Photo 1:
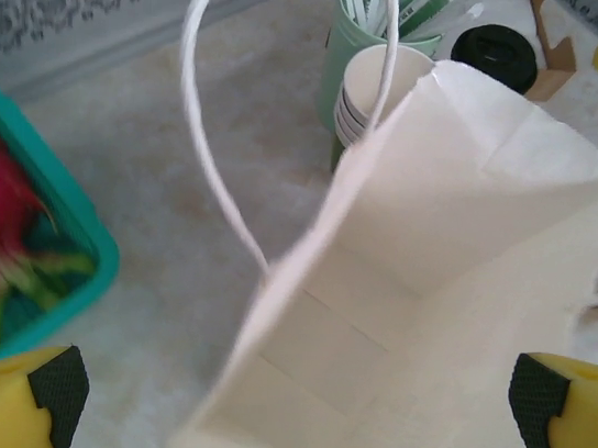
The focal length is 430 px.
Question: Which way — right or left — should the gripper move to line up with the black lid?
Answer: right

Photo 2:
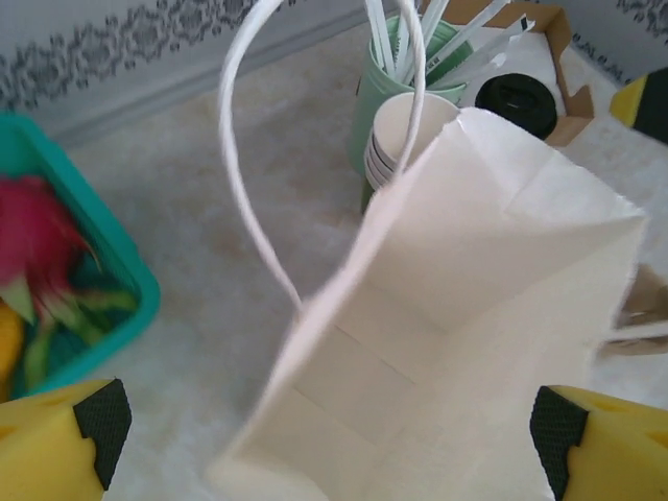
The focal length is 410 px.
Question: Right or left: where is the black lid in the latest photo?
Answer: right

